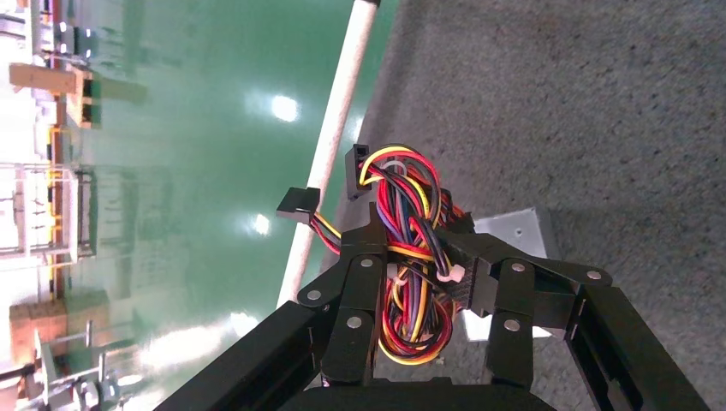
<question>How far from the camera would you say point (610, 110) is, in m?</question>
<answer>0.330 meters</answer>
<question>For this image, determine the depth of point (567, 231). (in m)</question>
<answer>0.358 meters</answer>
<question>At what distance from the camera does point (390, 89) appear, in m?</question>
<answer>0.494 meters</answer>
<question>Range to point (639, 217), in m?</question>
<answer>0.319 meters</answer>
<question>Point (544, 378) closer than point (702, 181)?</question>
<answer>No</answer>
